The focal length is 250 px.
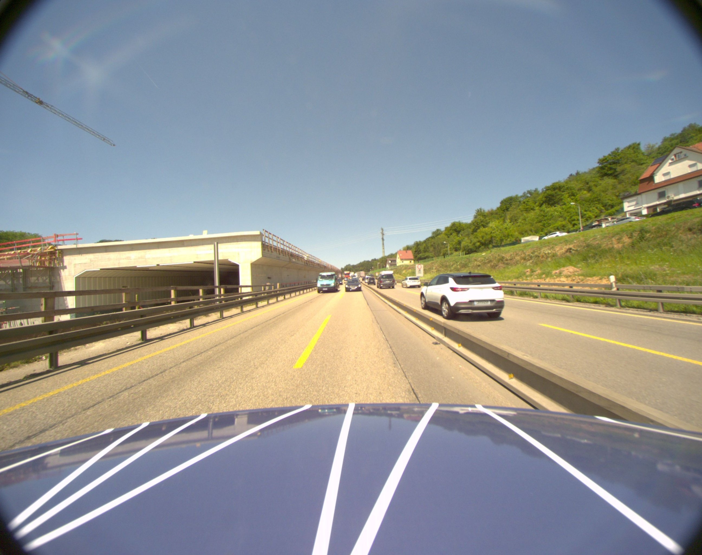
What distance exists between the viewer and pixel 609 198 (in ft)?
203

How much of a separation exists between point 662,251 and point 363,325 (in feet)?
98.6

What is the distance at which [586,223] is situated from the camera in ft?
192

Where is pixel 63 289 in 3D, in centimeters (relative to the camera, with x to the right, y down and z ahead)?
(-2763, 89, 2358)

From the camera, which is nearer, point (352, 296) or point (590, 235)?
point (352, 296)

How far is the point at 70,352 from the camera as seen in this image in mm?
4677

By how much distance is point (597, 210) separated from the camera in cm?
6113

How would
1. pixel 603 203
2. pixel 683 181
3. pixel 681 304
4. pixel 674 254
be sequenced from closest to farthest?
pixel 681 304 < pixel 674 254 < pixel 683 181 < pixel 603 203

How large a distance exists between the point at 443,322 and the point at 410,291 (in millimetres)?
16436

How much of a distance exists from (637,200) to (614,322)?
5998 cm

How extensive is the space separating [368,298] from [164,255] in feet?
65.9

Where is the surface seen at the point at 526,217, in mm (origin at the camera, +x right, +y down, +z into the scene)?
(51888, -18604, 73380)

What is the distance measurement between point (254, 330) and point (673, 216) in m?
44.6

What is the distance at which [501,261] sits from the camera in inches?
1771

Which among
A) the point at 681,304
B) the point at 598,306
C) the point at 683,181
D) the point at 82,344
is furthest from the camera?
the point at 683,181

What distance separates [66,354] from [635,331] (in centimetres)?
1308

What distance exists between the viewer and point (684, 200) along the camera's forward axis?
1549 inches

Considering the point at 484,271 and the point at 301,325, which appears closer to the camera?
the point at 301,325

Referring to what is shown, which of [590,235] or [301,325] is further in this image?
[590,235]

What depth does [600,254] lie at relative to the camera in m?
27.8

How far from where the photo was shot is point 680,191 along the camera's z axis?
1567 inches

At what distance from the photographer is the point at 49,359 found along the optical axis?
437cm

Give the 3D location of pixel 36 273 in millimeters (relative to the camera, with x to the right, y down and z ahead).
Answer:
(-30306, -674, 23673)
